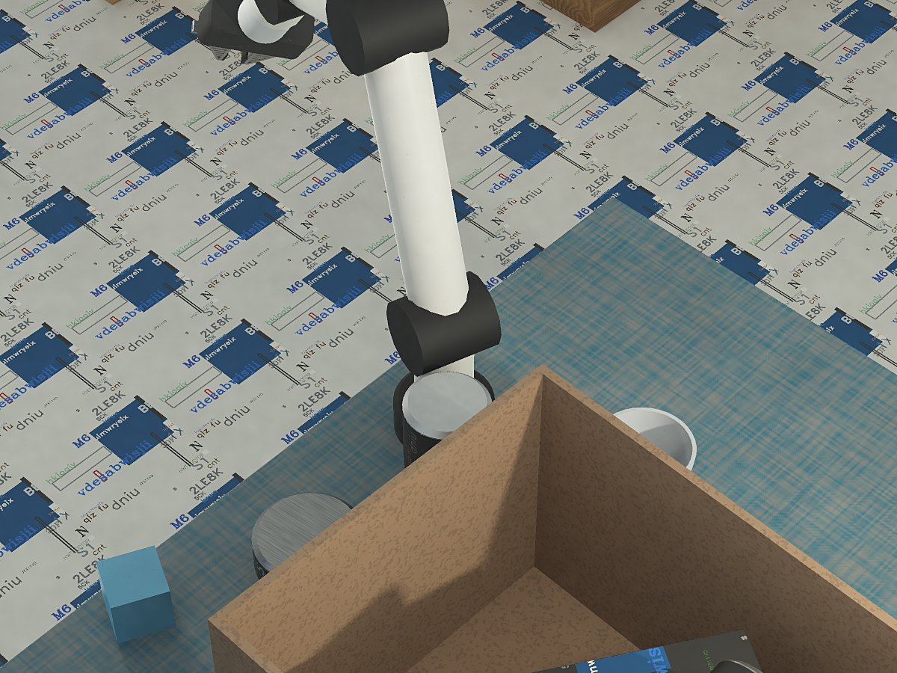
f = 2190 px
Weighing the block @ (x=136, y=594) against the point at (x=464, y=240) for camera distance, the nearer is the block @ (x=136, y=594).
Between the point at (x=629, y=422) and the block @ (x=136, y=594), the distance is 0.38 m.
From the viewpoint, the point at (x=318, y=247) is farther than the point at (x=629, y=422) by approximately 1.13 m.
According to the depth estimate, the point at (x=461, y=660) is 1.59 m from the camera.
